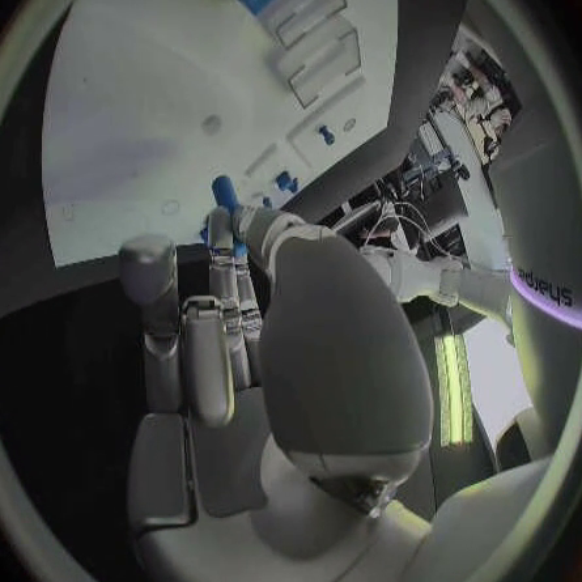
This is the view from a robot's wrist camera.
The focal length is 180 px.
[request] Can you tell how far point 187,228 is from the camera? Give it in cm. No need to be exact. Say it as you would aloud.
[reply] twenty-three centimetres
[request] Can you tell how far point 400,118 is from the camera? Give it in cm. No need to be exact. Say it as you would aloud.
[reply] twenty-four centimetres
[request] Can you tell how far point 430,267 is from the camera? Give it in cm. No need to be exact. Say it as you would aloud.
[reply] thirty-nine centimetres
[request] Can you tell how far point 187,222 is from the camera? Give it in cm. No need to be exact. Say it as you would aloud.
[reply] twenty-two centimetres
[request] Can you tell how far point 310,115 is from the camera? Give it in cm. No need to be exact. Say it as you would aloud.
[reply] sixteen centimetres
